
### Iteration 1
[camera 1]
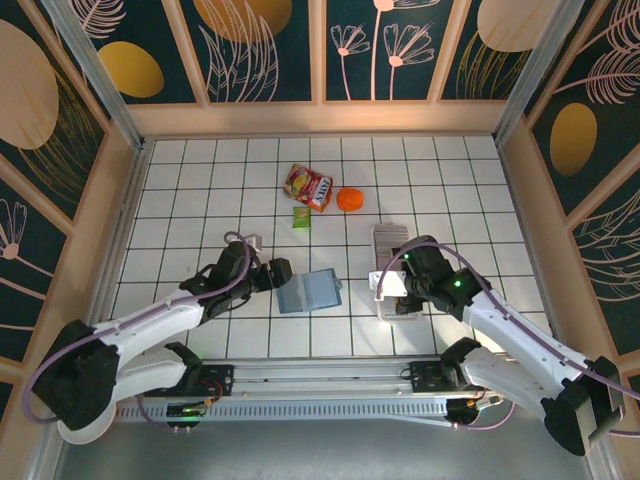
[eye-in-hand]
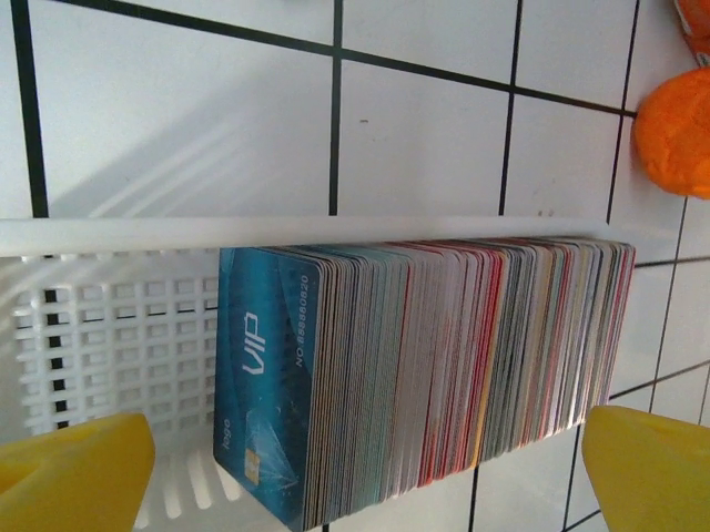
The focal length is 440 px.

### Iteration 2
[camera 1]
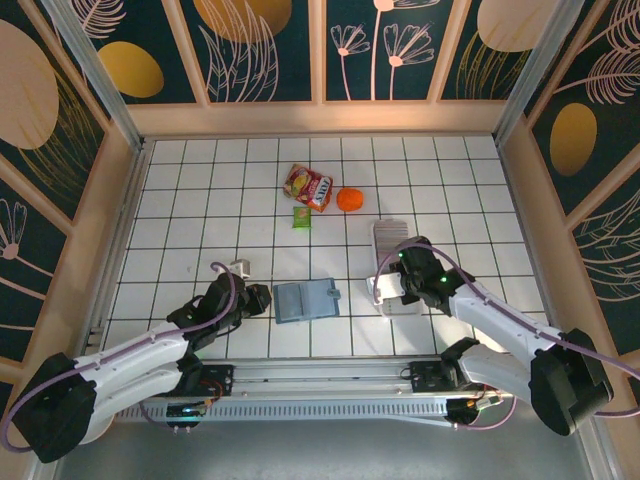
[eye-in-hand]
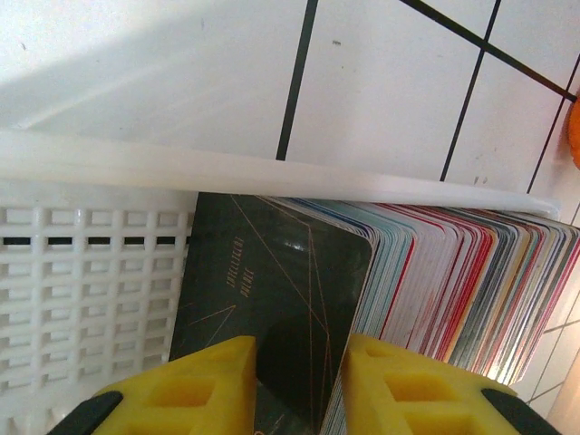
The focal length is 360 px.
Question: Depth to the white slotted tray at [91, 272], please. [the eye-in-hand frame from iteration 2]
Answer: 0.104 m.

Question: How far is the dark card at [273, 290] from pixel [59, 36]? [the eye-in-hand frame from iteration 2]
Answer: 0.080 m.

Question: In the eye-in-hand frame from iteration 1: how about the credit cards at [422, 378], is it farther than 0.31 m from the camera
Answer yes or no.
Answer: No.

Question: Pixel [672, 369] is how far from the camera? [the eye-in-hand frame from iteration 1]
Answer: 0.367 m.

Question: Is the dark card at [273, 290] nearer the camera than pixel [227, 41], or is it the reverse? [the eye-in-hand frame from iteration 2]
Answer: The dark card at [273, 290].

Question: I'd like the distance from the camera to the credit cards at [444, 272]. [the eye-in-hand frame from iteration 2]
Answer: 0.105 m.

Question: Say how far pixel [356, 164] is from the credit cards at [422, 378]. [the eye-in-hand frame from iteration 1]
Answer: 0.091 m.

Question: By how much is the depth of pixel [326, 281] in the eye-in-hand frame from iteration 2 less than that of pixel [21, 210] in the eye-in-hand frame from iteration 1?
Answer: 0.052 m.

